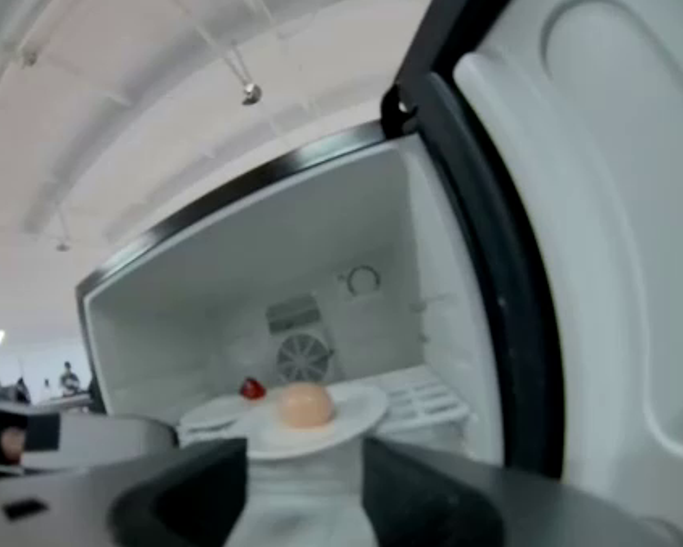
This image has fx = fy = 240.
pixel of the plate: <344, 426>
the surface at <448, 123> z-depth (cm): 10.5
